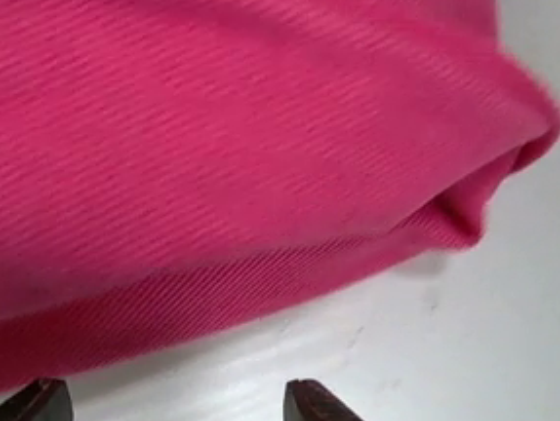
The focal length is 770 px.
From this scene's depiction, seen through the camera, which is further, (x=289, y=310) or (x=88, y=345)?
(x=289, y=310)

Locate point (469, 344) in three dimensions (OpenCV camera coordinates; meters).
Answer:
(0.048, 0.035, 0.199)

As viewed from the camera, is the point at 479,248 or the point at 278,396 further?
the point at 479,248

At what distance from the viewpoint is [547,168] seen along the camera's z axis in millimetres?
219

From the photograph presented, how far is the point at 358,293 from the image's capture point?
190 mm

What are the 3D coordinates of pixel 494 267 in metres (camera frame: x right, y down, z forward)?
(0.056, 0.016, 0.207)

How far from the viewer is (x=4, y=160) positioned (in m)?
0.107

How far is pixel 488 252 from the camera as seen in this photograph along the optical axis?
0.207 metres

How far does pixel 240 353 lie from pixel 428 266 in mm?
56

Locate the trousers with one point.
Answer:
[24,86]

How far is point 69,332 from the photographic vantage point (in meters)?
0.149

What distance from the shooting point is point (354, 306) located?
189 mm

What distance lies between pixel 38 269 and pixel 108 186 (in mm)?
17

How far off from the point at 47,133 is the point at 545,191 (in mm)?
151

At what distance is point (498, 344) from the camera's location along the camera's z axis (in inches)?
7.98

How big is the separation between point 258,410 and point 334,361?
0.075 ft

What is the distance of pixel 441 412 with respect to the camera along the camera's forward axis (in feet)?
0.632

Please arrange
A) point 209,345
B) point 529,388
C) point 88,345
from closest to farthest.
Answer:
point 88,345, point 209,345, point 529,388
